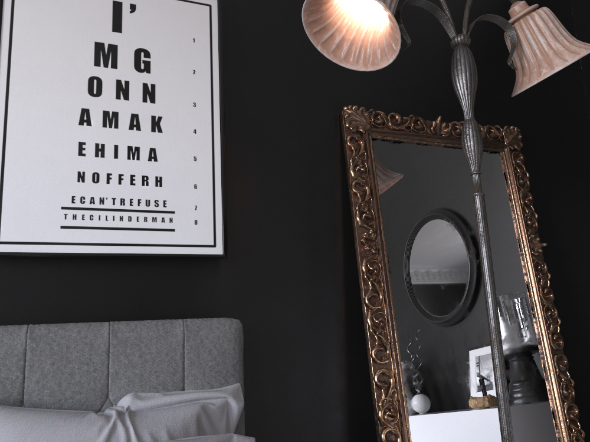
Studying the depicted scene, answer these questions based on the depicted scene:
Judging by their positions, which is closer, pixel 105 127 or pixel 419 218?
pixel 105 127

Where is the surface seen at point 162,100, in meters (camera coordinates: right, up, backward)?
(-0.50, 0.45, -1.97)

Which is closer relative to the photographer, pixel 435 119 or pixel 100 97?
pixel 100 97

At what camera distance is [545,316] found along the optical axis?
2.33 metres

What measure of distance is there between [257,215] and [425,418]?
1.01 meters

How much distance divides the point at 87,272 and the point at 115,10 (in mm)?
984

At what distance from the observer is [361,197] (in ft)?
7.16

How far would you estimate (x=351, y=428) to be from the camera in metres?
2.02

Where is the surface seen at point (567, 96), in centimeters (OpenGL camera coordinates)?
(150, 69, -289)

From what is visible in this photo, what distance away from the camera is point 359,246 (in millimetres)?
2107

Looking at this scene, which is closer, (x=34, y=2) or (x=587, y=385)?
(x=34, y=2)

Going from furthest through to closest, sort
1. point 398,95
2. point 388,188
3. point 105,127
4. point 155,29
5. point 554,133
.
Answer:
point 554,133, point 398,95, point 388,188, point 155,29, point 105,127

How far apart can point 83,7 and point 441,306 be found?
1.81 meters

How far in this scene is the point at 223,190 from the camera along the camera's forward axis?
1.97 meters

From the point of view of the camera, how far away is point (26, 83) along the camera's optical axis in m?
1.80

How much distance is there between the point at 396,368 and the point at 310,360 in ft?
1.07

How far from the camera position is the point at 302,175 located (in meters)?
2.17

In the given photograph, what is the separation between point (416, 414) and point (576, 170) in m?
1.66

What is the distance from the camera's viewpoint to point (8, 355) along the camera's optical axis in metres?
1.51

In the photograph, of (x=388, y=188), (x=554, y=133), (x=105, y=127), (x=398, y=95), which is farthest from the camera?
(x=554, y=133)

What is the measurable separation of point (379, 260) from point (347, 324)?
0.95ft

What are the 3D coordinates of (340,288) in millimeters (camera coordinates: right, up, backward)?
(187, -276, -2128)

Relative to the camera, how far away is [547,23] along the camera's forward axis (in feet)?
5.95
